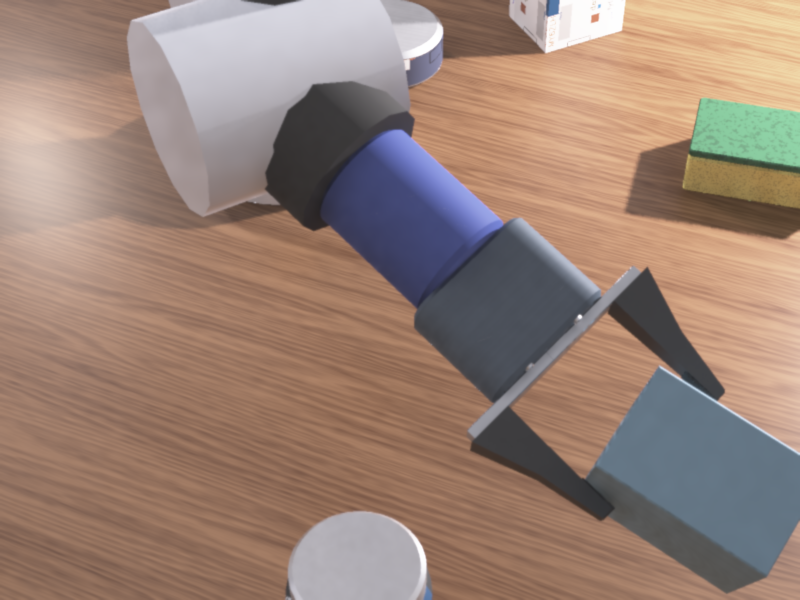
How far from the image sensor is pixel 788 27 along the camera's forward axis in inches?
42.64

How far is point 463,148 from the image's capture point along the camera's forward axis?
976 millimetres

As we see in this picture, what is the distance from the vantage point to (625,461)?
584 millimetres

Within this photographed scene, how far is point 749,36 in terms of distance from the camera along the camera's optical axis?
1.075 metres

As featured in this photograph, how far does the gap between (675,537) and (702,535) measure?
0.033 metres

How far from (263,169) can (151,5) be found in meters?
0.529

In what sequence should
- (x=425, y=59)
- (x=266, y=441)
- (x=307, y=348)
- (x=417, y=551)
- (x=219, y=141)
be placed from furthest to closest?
(x=425, y=59)
(x=307, y=348)
(x=266, y=441)
(x=219, y=141)
(x=417, y=551)

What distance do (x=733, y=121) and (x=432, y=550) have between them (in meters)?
0.407

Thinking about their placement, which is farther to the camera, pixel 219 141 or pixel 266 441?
pixel 266 441

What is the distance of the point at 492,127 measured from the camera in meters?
0.994

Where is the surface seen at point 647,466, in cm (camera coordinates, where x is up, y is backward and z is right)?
(-7.5, -58.3, 11.1)

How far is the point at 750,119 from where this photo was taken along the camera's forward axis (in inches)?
36.77

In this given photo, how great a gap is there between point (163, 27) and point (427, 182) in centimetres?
15.0

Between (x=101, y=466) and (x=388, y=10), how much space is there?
467 mm

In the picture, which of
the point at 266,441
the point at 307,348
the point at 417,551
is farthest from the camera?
the point at 307,348

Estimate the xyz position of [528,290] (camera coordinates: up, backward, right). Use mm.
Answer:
(5, -633, 63)

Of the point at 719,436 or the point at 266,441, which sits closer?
the point at 719,436

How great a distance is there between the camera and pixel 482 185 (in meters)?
0.945

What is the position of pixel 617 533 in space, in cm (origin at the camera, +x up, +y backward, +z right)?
(-13.1, -72.8, 12.2)

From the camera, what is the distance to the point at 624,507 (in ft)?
2.023

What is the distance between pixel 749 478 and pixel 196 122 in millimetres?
306

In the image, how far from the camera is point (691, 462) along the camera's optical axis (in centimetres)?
58.3

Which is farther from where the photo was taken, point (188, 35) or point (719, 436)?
point (188, 35)
